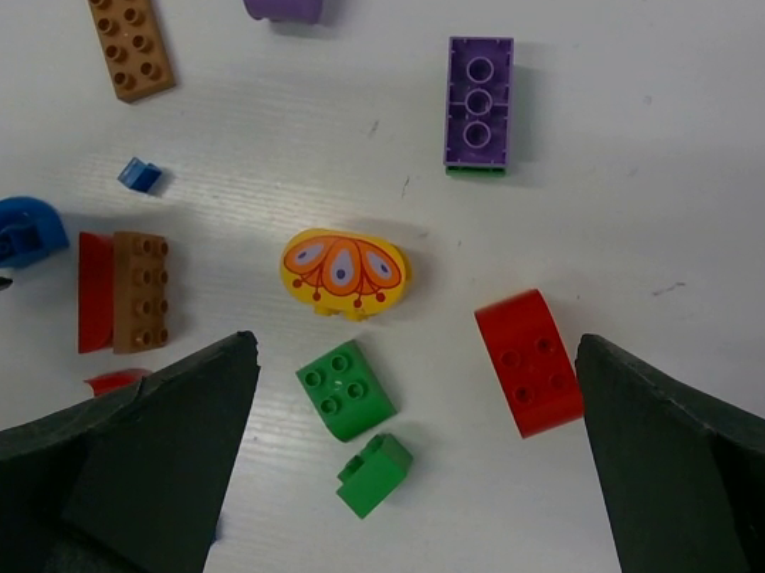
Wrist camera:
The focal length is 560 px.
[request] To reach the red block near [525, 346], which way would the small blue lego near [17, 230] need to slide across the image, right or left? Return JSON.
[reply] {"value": "right"}
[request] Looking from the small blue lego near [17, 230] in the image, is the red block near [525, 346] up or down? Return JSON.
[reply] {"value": "down"}
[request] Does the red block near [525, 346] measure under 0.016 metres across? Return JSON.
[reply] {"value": false}
